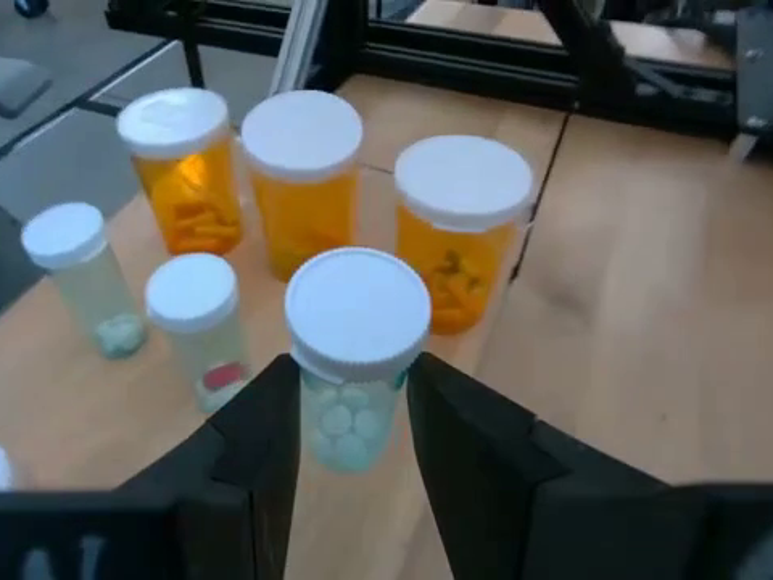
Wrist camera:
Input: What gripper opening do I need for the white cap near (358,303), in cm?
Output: 2.5
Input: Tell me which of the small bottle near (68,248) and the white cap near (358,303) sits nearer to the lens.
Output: white cap
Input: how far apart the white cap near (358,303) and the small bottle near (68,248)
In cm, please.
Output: 11.7
